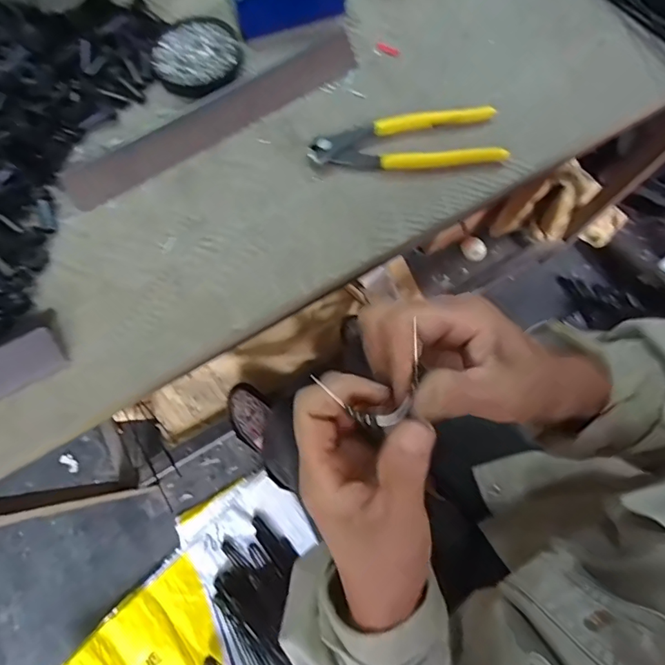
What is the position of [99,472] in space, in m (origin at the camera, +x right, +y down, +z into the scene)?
(-0.559, 0.328, 1.119)

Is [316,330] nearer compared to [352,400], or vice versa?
[352,400]

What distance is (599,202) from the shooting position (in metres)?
1.056

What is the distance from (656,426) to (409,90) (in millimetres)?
327

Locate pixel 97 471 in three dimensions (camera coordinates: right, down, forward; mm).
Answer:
(-562, 327, 1119)

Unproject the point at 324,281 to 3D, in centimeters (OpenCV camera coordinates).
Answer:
(-0.8, -4.2, 36.9)

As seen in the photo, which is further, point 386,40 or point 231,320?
point 386,40

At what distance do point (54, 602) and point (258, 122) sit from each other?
1.164 metres

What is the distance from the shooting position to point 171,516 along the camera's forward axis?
1.088 metres

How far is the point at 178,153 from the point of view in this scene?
0.391 metres

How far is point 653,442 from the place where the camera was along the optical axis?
12.10 inches

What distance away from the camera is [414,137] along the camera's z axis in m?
0.409

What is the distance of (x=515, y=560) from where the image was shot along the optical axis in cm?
43.4

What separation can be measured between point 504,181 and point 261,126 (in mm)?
217

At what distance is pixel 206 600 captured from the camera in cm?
104.2

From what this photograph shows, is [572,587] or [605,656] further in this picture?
[572,587]

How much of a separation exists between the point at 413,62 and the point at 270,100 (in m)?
0.143

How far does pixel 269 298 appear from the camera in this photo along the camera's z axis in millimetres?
363

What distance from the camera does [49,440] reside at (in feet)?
1.126

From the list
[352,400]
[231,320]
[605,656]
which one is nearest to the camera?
[352,400]

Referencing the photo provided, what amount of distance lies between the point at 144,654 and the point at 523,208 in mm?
1259

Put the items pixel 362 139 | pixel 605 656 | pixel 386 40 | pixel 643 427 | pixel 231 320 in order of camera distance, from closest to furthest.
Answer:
pixel 605 656 → pixel 643 427 → pixel 231 320 → pixel 362 139 → pixel 386 40

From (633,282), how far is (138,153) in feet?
4.078
